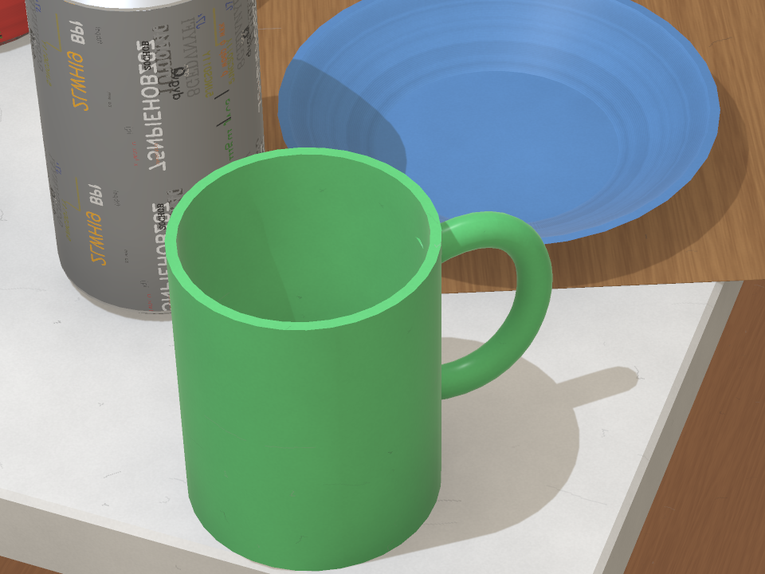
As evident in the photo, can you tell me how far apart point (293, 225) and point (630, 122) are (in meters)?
0.168

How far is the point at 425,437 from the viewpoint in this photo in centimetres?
71.6

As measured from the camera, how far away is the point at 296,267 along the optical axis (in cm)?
74.2

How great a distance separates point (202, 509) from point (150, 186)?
9.8 cm

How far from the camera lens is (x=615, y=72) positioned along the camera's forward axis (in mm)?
871

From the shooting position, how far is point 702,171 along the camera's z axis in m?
0.848

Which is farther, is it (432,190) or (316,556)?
(432,190)

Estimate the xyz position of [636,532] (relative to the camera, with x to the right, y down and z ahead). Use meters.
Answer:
(0.074, 0.071, 0.764)

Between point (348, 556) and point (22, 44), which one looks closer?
point (348, 556)

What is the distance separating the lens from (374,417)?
69.1 cm

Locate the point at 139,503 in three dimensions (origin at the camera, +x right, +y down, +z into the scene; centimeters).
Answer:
(-6.9, 6.1, 74.4)

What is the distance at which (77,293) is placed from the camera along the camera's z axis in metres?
0.809

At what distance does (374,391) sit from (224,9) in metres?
0.123

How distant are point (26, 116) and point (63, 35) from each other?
0.145 meters

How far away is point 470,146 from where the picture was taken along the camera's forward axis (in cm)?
85.3

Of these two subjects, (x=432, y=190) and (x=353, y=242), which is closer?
(x=353, y=242)

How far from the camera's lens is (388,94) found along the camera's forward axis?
870mm
